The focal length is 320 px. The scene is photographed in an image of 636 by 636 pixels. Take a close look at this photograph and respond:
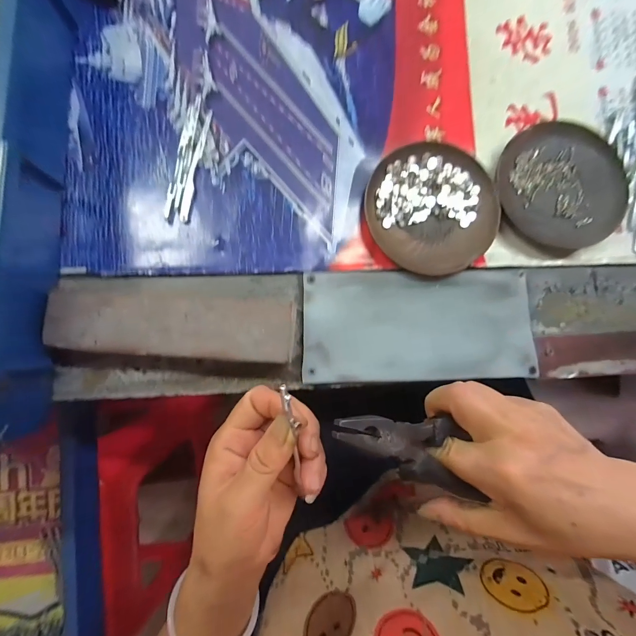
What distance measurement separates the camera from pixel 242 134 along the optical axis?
0.979ft

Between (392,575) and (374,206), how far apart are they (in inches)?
12.15

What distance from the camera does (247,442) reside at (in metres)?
0.207

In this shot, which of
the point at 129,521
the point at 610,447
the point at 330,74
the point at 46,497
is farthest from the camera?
the point at 610,447

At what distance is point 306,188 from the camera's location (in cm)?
29.5

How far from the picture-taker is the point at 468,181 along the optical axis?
0.956ft

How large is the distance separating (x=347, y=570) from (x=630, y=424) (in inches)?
38.67

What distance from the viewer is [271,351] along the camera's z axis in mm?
248

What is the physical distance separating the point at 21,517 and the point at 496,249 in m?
0.641

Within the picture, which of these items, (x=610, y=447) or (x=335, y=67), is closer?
(x=335, y=67)

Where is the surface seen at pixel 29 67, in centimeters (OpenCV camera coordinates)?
(-20.9, -18.2, 23.8)

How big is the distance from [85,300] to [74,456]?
0.227m

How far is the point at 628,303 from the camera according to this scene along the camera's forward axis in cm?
29.8

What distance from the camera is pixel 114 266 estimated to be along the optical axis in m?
0.278

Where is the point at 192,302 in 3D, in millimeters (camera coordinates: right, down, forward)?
(-97, -11, 251)

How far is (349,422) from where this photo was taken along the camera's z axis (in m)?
0.193

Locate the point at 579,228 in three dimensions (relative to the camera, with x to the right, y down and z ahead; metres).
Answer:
(0.235, -0.080, 0.294)

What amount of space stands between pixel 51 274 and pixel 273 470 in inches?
9.25

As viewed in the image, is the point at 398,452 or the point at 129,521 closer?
the point at 398,452

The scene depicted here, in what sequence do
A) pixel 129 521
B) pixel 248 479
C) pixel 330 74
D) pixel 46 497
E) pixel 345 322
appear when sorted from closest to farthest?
1. pixel 248 479
2. pixel 345 322
3. pixel 330 74
4. pixel 46 497
5. pixel 129 521

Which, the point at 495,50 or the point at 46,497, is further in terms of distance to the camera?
the point at 46,497

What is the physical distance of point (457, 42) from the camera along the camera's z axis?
12.54 inches

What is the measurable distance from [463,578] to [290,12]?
1.679 feet
